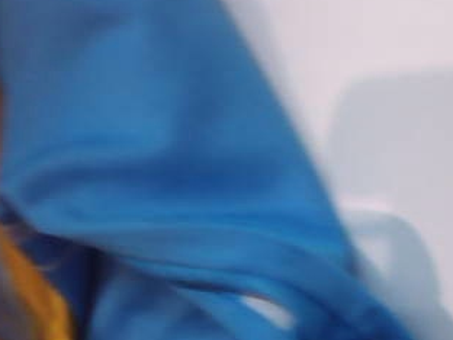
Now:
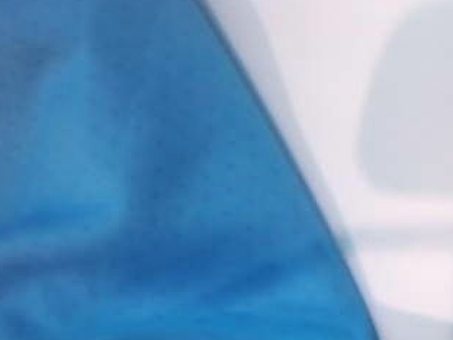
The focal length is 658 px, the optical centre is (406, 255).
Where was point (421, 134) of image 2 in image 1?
[397, 96]
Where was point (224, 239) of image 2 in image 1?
[239, 167]
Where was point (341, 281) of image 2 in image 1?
[329, 200]
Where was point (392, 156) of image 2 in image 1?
[374, 111]
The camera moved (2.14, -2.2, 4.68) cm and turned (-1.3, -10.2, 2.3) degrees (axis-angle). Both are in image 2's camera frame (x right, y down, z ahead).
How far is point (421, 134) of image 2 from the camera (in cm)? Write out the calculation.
Same point in image 1: (397, 96)
Lens distortion: small
With the camera's turn undone = (397, 96) rotated by (1.3, 10.2, -2.3) degrees = (509, 76)
Shift in x = 509 - 421 = 88 px
Pixels from centre = 509 - 406 = 103 px
Depth = (focal length * move right - pixels from centre * move ahead) / shift = (658 * 2.14 - 103 * 4.68) / 88 = (1408.12 - 482.04) / 88 = 926.08 / 88 = 10.5 cm
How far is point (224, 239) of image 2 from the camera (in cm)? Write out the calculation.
Same point in image 1: (239, 167)
Lens distortion: small
With the camera's turn undone = (239, 167) rotated by (1.3, 10.2, -2.3) degrees = (356, 159)
Shift in x = 356 - 224 = 132 px
Pixels from centre = 356 - 406 = -50 px
Depth = (focal length * move right - pixels from centre * move ahead) / shift = (658 * 2.14 - (-50) * 4.68) / 132 = (1408.12 - (-234)) / 132 = 1642.12 / 132 = 12.4 cm
